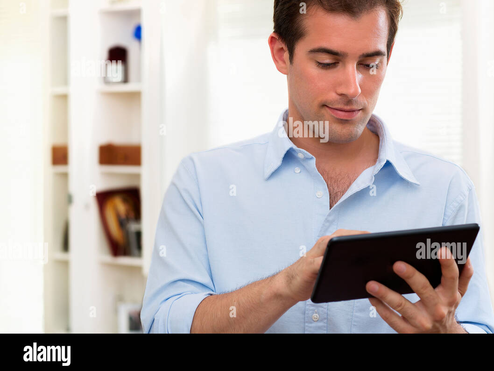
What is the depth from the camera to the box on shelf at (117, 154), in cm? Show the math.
Edge pixels: (98, 153), (141, 155)
Actual size across the view ≈ 22.8 cm
Apparent size = √((141 - 98)² + (155 - 153)²) = 43 px
Focal length ≈ 520 px
Distance = focal length · actual size / apparent size = 520 · 22.8 / 43 = 275.7 cm
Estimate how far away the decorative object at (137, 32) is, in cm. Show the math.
Edge pixels: (138, 23), (138, 42)
Actual size across the view ≈ 10.4 cm
Apparent size = 42 - 23 = 19 px
Distance = focal length · actual size / apparent size = 520 · 10.4 / 19 = 284.6 cm
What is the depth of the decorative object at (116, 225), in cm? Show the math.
Edge pixels: (117, 189), (121, 256)
Actual size across the view ≈ 36.4 cm
Apparent size = √((121 - 117)² + (256 - 189)²) = 67 px
Distance = focal length · actual size / apparent size = 520 · 36.4 / 67 = 282.5 cm
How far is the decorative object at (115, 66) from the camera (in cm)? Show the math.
Edge pixels: (116, 45), (116, 83)
Actual size across the view ≈ 20.7 cm
Apparent size = 83 - 45 = 38 px
Distance = focal length · actual size / apparent size = 520 · 20.7 / 38 = 283.3 cm
